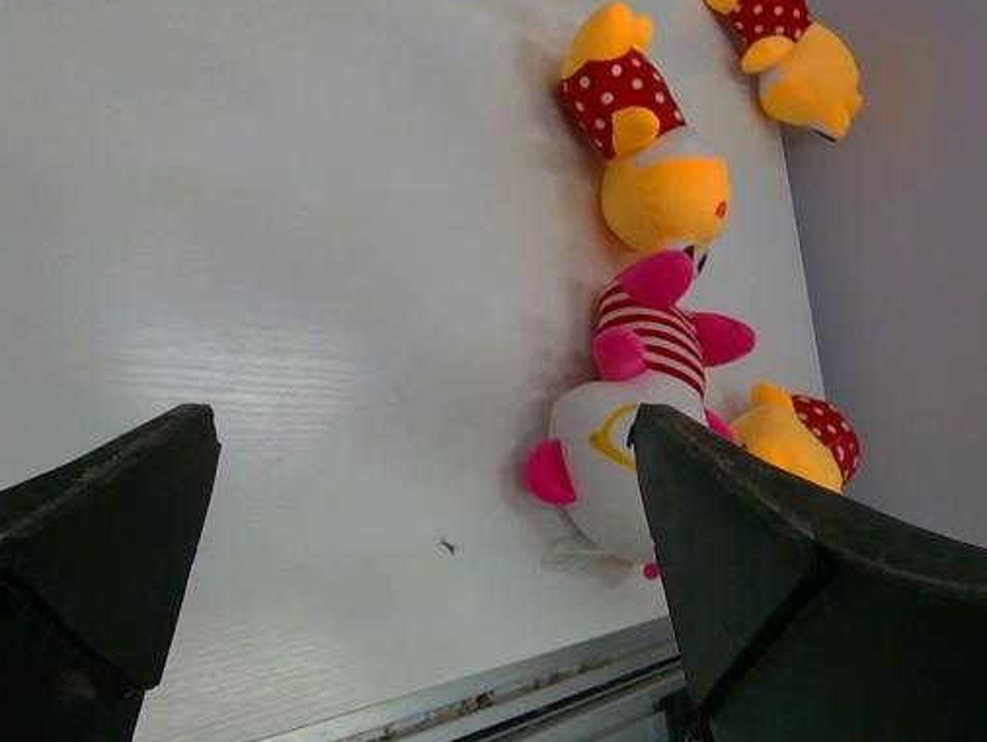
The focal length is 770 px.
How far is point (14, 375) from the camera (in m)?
0.30
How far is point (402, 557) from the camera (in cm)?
40.3
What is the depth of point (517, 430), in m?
0.48
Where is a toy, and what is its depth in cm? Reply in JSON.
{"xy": [810, 79], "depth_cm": 75.3}
